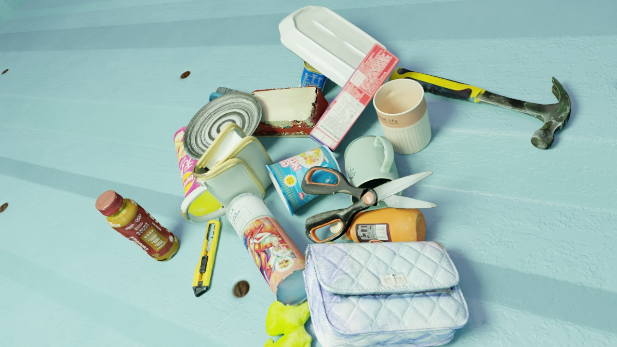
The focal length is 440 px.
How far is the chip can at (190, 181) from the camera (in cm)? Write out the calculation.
Edge pixels: (175, 132), (212, 212)
True span parallel to the image plane ≈ 18.0 cm
Span in pixels = √((212 - 175)² + (212 - 132)²) = 88 px
Depth = focal length · true span / span in pixels = 440 · 18.0 / 88 = 90.0 cm
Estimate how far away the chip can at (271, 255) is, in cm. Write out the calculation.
Edge pixels: (239, 195), (304, 300)
True span parallel to the image plane ≈ 19.7 cm
Span in pixels = √((304 - 239)² + (300 - 195)²) = 123 px
Depth = focal length · true span / span in pixels = 440 · 19.7 / 123 = 70.5 cm
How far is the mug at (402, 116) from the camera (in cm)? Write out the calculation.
Edge pixels: (403, 78), (403, 154)
True span parallel to the image plane ≈ 13.1 cm
Span in pixels = 154 - 78 = 76 px
Depth = focal length · true span / span in pixels = 440 · 13.1 / 76 = 75.8 cm
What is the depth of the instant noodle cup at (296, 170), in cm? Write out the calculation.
Edge pixels: (275, 189), (336, 160)
True span parallel to the image plane ≈ 11.8 cm
Span in pixels = √((336 - 275)² + (189 - 160)²) = 68 px
Depth = focal length · true span / span in pixels = 440 · 11.8 / 68 = 76.4 cm
